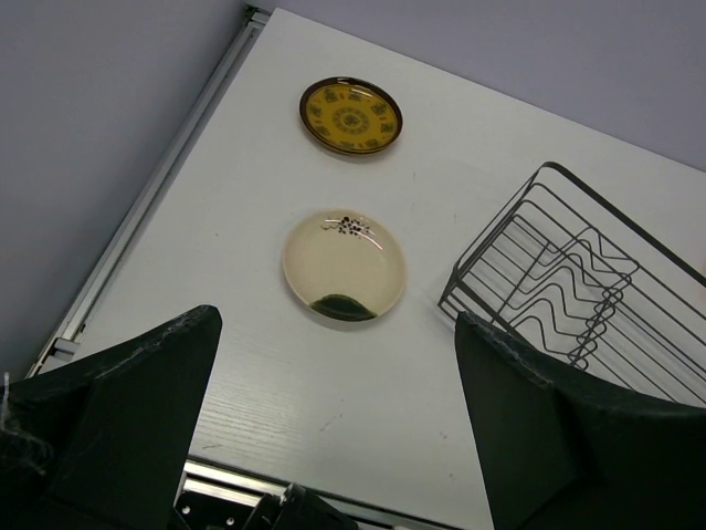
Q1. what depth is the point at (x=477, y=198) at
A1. 0.644 metres.

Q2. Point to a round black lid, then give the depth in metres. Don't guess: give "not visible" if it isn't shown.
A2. not visible

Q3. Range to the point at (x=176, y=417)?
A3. 0.115 metres.

